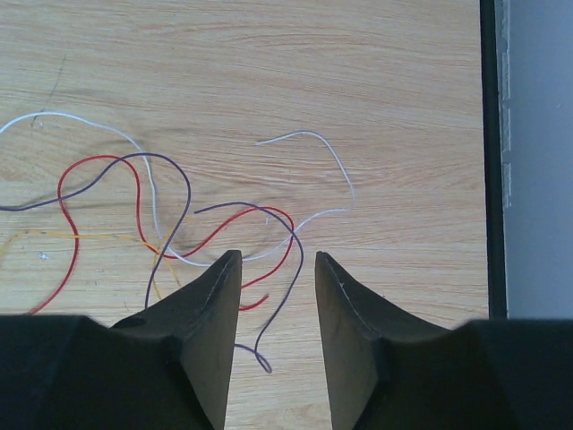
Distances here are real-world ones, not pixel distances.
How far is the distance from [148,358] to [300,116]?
0.946 ft

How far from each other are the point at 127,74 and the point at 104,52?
2.4 cm

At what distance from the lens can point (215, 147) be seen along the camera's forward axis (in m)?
0.297

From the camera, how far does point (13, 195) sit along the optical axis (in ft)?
0.850

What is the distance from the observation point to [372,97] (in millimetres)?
335

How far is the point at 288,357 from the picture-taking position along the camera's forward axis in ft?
1.020

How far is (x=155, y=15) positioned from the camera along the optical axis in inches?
11.25

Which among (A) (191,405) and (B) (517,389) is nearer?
(B) (517,389)

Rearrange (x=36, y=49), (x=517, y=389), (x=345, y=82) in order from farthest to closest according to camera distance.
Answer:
1. (x=345, y=82)
2. (x=36, y=49)
3. (x=517, y=389)

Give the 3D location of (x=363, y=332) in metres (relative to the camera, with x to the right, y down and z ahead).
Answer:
(0.013, 0.021, 0.063)

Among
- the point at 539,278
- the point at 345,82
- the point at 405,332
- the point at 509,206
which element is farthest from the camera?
the point at 509,206

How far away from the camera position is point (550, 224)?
1.228 feet

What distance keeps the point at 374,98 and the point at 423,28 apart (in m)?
0.094

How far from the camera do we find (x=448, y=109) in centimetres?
35.6

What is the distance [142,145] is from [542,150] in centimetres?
40.7

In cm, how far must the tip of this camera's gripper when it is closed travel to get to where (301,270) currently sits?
16.9

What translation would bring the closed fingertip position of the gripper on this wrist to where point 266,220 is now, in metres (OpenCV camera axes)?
(-0.014, -0.015, 0.158)

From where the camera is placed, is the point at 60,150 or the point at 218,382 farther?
the point at 60,150

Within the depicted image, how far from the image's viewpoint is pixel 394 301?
33.7 cm

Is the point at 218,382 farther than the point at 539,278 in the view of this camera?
No

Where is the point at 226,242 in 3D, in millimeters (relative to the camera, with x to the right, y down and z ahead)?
(-53, 21, 298)

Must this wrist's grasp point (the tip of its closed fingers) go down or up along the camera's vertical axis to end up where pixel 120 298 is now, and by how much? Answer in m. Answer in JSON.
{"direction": "down", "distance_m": 0.047}

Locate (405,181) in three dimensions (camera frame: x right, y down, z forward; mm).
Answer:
(114, -35, 342)

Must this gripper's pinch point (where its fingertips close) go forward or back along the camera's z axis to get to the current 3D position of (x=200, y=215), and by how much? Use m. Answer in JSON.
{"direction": "forward", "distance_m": 0.145}

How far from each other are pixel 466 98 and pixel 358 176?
149 mm

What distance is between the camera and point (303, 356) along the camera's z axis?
31.4 centimetres

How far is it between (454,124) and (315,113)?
0.150 m
